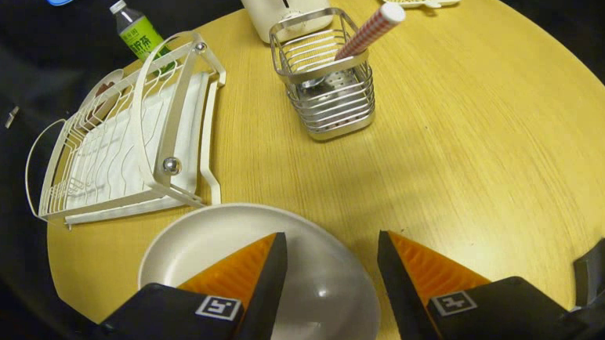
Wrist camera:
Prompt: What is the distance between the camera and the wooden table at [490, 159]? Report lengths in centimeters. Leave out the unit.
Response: 17.6

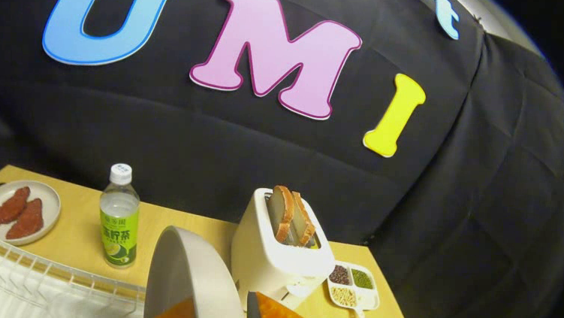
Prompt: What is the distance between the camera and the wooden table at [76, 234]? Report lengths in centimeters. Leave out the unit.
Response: 30.5

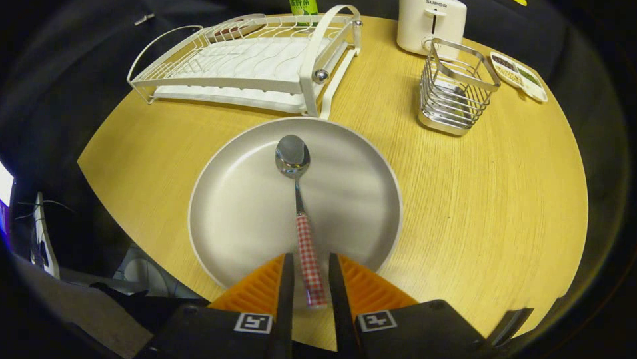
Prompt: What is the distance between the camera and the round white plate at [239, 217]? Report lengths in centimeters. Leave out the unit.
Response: 19.1

